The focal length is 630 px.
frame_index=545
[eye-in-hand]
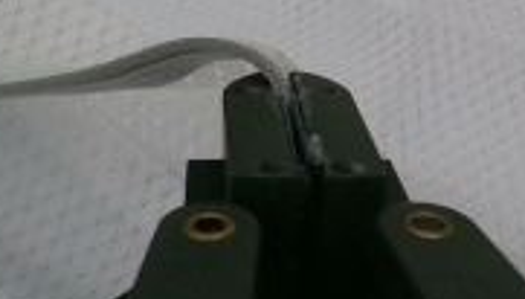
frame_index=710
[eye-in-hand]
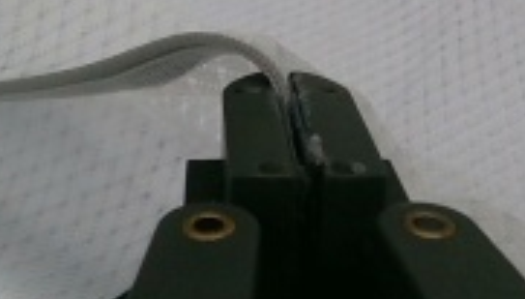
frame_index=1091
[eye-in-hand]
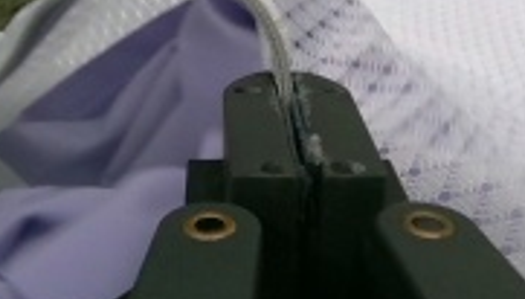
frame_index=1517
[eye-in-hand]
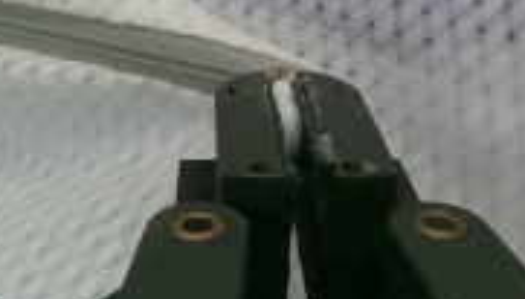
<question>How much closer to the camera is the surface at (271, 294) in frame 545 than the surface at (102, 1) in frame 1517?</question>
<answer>5.4 cm</answer>
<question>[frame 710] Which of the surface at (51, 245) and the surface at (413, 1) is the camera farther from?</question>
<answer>the surface at (413, 1)</answer>
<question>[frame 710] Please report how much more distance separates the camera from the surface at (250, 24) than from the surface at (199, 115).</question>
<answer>3.8 cm</answer>
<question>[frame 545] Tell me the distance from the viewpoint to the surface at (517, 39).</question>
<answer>23.7 cm</answer>
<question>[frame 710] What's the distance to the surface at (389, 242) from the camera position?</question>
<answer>7.2 cm</answer>
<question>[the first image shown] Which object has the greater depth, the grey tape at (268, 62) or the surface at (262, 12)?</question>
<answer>the surface at (262, 12)</answer>
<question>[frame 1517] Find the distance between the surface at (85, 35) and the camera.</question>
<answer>14.1 cm</answer>
